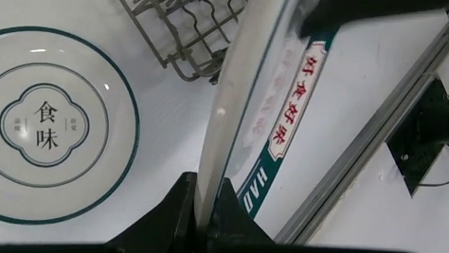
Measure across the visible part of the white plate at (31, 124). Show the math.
Physical size ≈ 18.2 cm
Edge pixels: (30, 27), (30, 223)
Apparent size = 223 - 27 = 196 px
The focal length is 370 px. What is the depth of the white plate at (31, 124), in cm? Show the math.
Depth = focal length × physical size / apparent size = 370 × 18.2 / 196 = 34.4 cm
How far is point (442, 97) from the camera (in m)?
0.69
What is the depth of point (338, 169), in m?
0.56
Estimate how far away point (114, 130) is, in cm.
37.6
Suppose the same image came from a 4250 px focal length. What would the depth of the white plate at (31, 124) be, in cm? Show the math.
Depth = focal length × physical size / apparent size = 4250 × 18.2 / 196 = 394.6 cm
